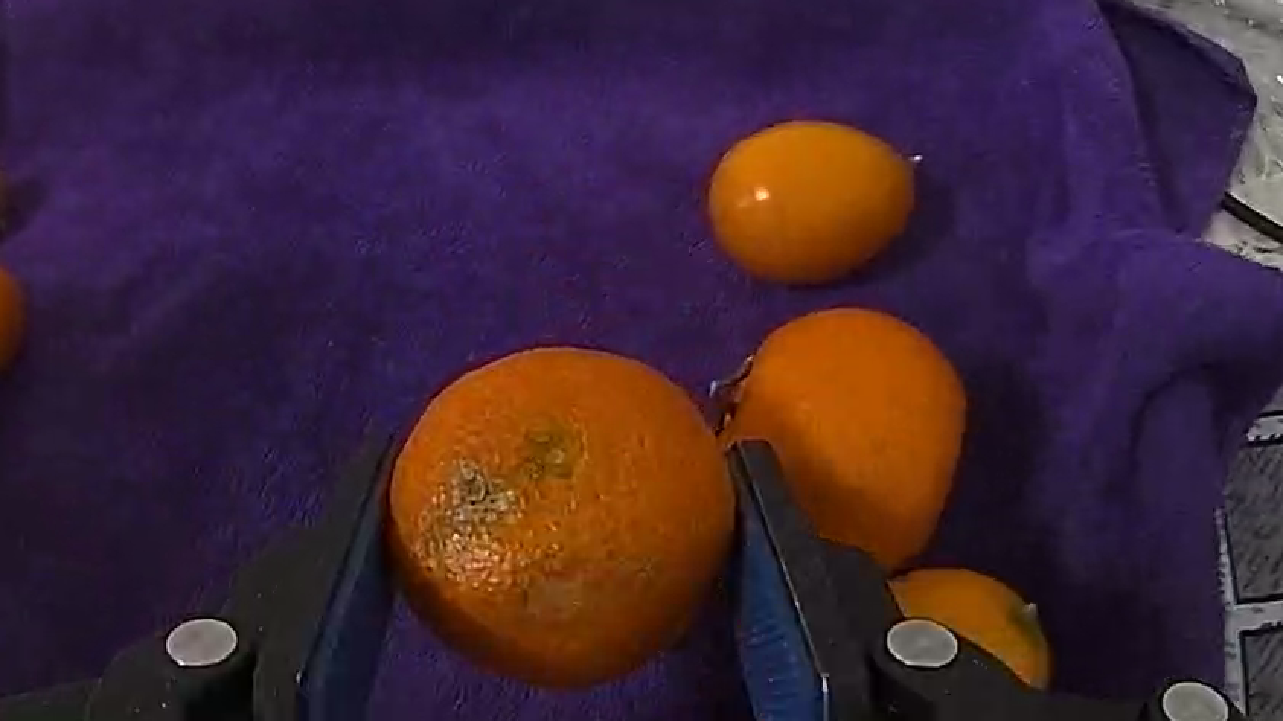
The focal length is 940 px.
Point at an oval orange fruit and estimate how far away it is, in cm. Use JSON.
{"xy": [563, 506], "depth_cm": 9.5}
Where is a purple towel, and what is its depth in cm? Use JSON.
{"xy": [293, 189], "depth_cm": 22.8}
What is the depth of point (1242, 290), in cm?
11.7
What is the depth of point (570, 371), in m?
0.108
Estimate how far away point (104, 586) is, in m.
0.158
